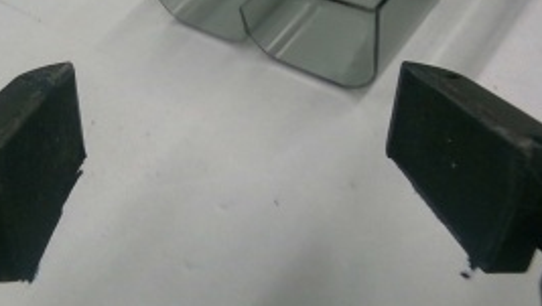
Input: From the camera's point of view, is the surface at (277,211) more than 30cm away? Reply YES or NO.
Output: NO
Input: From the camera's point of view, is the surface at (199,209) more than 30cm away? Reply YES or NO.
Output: NO
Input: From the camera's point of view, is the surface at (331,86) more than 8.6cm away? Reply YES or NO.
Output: YES
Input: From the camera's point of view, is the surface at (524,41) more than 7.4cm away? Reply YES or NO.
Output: YES
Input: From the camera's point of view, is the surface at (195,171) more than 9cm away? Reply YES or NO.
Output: YES
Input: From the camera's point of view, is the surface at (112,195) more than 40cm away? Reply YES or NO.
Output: NO
